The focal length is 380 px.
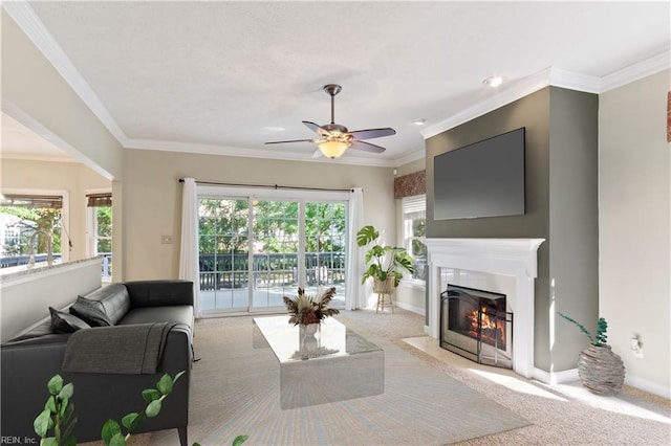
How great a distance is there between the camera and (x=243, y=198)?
6199 mm

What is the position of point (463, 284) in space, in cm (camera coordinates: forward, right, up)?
(426, 144, -69)

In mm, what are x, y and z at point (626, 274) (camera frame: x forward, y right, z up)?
(3232, 2479, -442)

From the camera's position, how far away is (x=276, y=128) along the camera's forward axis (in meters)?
4.91

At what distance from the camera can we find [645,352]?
3098 mm

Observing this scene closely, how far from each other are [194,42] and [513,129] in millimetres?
2896

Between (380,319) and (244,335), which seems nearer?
(244,335)

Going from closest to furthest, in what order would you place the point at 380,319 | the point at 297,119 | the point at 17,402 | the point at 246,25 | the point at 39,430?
the point at 39,430 < the point at 17,402 < the point at 246,25 < the point at 297,119 < the point at 380,319

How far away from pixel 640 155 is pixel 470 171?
4.72ft

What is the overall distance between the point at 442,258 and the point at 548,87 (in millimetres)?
2091

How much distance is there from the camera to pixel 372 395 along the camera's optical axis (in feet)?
9.93

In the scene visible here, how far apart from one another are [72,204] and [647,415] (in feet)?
25.6

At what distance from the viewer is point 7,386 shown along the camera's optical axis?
2.04 metres

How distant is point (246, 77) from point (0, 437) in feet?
9.67

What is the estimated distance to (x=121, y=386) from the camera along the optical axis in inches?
85.8

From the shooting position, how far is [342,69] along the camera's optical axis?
3.18 meters

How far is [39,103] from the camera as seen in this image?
2555mm

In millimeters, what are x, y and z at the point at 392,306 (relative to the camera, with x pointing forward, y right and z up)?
(6266, 944, -1377)

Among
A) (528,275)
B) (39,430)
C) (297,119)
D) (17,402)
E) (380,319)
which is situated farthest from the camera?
(380,319)

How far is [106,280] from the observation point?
6512mm

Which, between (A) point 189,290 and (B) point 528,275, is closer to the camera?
(B) point 528,275

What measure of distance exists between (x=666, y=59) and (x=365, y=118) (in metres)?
2.73

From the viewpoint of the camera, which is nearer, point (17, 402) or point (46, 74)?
point (17, 402)
